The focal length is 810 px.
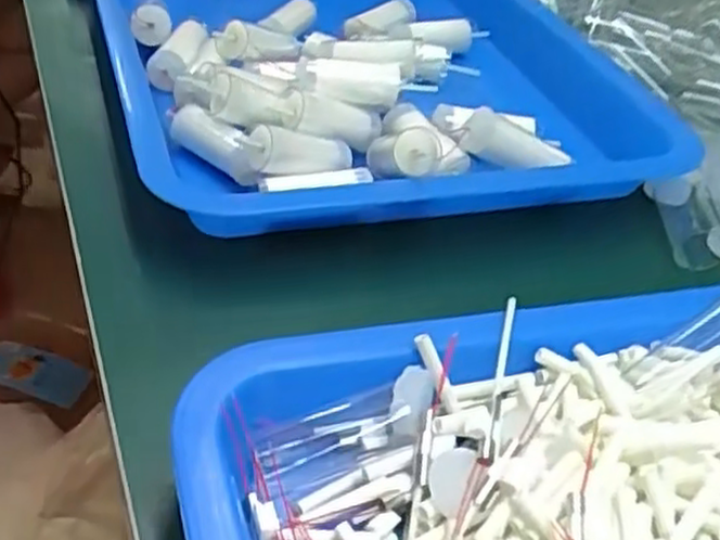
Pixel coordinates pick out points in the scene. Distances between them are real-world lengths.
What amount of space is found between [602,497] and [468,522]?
3.9 centimetres

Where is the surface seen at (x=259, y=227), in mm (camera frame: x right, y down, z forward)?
(-42, -18, 333)

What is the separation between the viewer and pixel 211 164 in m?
0.369

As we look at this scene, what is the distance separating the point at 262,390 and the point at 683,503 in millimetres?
123

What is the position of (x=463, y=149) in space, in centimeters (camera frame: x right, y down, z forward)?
(4.7, -5.6, 38.4)

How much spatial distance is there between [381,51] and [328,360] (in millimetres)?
205

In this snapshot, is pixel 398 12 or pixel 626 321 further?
pixel 398 12

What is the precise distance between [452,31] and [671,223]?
0.573 feet

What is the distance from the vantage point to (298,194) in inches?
12.58

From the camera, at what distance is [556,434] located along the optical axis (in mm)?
245

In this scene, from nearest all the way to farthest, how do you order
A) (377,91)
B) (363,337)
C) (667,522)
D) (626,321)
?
(667,522) < (363,337) < (626,321) < (377,91)

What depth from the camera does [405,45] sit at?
41.3cm

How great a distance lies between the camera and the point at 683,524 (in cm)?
23.3

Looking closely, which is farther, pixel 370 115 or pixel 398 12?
pixel 398 12

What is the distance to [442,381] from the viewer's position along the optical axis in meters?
0.259

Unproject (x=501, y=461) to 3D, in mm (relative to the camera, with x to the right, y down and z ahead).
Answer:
(39, 54, 234)

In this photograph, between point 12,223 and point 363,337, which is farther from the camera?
point 12,223

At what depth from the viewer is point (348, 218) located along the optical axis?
347 millimetres

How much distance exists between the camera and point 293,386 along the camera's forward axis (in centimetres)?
24.9

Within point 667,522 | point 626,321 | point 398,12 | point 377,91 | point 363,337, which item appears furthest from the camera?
point 398,12

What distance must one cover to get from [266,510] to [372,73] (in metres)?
0.236

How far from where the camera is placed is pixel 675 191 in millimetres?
417

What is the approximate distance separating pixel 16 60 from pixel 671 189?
0.952 m
